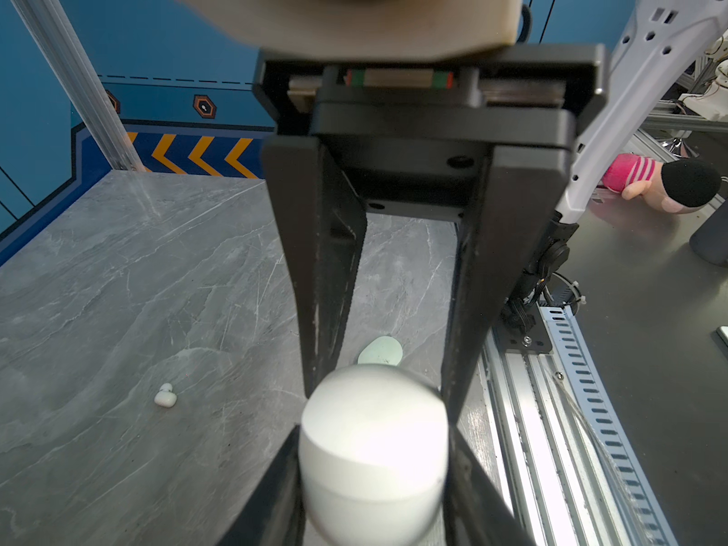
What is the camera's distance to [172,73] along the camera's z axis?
1.909ft

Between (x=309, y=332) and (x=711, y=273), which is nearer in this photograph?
(x=309, y=332)

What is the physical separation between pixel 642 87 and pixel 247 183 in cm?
61.1

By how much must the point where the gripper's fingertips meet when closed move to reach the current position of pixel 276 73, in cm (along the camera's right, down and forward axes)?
(-3.0, -10.7, 0.0)

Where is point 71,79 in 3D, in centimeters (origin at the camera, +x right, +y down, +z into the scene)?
(-54.0, -33.5, 57.7)

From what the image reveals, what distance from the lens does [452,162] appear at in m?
0.09

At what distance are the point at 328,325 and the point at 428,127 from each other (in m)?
0.07

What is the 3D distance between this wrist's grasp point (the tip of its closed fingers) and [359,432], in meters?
0.02

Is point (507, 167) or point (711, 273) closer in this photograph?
point (507, 167)

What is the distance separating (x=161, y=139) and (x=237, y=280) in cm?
42.9

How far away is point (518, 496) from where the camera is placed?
29.9 centimetres

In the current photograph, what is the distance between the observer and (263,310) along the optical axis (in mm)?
431

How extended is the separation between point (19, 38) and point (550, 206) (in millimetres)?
819

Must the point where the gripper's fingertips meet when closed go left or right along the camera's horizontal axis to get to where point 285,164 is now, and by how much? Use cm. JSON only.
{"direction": "left", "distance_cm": 2.5}

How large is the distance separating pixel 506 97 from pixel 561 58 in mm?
14

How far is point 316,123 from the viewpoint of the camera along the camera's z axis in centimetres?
8.6

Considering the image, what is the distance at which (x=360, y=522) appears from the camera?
7.0 cm

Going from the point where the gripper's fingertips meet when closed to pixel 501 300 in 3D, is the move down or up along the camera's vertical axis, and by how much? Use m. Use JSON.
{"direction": "up", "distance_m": 0.042}

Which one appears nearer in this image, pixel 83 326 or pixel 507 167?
pixel 507 167

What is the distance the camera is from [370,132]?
0.272ft

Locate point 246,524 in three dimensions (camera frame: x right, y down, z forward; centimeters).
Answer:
(-2.3, 4.6, 6.2)

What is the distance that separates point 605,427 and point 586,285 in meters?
0.21

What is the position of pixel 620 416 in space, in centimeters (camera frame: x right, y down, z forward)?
(29.5, 15.4, 34.4)

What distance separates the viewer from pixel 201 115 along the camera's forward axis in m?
0.63

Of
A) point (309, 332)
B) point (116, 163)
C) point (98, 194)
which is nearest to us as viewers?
point (309, 332)

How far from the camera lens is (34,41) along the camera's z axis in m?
0.53

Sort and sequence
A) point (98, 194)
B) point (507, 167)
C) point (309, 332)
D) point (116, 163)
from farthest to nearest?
1. point (116, 163)
2. point (98, 194)
3. point (309, 332)
4. point (507, 167)
